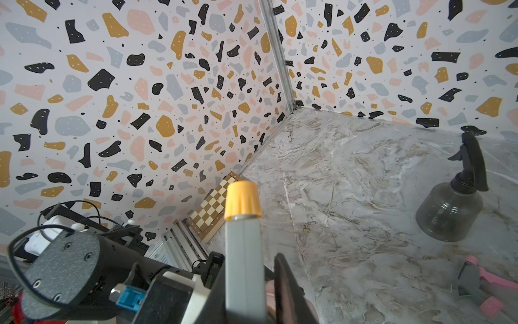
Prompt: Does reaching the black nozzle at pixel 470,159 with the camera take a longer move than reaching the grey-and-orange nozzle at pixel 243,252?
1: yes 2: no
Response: 1

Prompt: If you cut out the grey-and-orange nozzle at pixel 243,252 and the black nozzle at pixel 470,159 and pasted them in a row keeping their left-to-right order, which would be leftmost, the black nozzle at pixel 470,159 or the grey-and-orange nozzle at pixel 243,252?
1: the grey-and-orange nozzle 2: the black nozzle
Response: 1

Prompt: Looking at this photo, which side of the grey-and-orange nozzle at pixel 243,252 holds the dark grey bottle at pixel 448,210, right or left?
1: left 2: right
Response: 2

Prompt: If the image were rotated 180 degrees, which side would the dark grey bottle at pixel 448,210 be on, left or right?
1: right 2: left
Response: 2

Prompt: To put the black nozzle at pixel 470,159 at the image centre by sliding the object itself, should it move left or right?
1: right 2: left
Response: 2

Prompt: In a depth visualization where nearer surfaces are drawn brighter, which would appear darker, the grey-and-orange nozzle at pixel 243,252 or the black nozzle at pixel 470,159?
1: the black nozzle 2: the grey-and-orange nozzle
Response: 1

